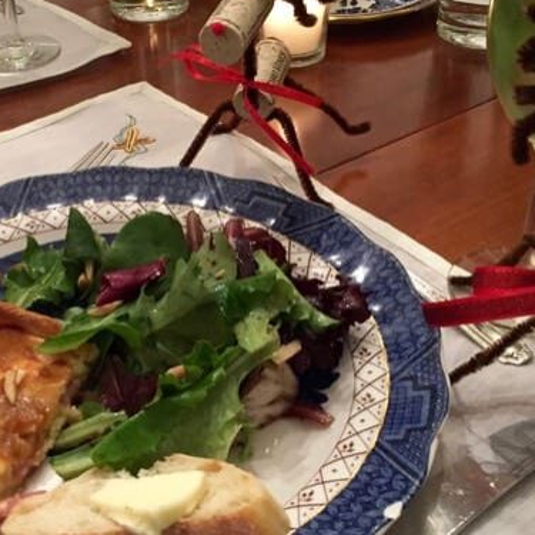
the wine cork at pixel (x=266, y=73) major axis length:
4 centimeters
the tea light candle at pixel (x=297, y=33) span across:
4 centimeters
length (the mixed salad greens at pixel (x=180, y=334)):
15 centimeters
